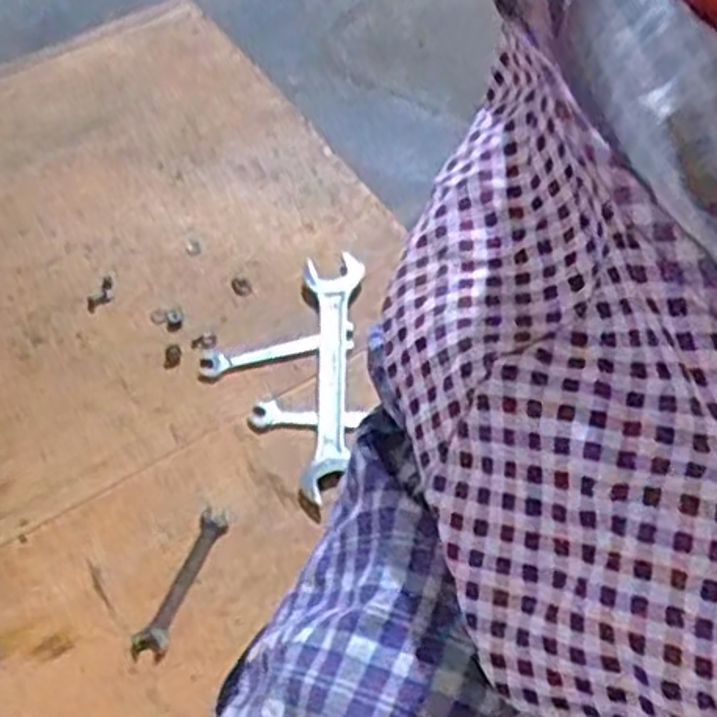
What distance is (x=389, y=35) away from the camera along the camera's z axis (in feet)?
4.35

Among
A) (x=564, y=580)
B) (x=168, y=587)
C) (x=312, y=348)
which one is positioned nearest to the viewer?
(x=564, y=580)

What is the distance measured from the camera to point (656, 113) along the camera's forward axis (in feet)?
0.71

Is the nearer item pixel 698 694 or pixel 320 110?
pixel 698 694

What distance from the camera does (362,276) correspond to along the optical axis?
104.0 centimetres

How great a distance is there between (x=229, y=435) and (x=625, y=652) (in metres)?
0.73

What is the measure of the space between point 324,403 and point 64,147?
53.9 centimetres

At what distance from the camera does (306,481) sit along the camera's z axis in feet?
2.96

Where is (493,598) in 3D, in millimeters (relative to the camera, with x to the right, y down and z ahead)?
(34, 60, 243)

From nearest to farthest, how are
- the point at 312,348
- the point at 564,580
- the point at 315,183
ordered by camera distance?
the point at 564,580 < the point at 312,348 < the point at 315,183

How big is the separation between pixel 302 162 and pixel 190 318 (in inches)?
10.19

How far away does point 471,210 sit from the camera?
289 millimetres

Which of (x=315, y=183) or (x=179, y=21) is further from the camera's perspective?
(x=179, y=21)

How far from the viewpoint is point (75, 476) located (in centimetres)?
92.3

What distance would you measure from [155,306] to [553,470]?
851 millimetres

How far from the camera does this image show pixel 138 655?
82.0 centimetres

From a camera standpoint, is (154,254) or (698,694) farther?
(154,254)

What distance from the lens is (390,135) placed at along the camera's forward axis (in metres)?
1.21

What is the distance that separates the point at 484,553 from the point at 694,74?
4.84 inches

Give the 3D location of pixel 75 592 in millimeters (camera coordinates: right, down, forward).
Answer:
(-252, 209, 851)

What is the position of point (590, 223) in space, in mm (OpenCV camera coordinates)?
(59, -35, 250)

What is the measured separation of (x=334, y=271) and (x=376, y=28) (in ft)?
1.51

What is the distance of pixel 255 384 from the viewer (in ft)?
3.16
